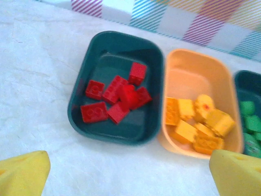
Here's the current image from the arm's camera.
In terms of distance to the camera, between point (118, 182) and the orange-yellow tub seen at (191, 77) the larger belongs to the orange-yellow tub seen at (191, 77).
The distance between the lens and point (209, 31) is 475 mm.
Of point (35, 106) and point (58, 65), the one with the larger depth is point (58, 65).
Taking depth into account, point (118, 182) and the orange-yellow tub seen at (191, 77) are 318 mm apart.
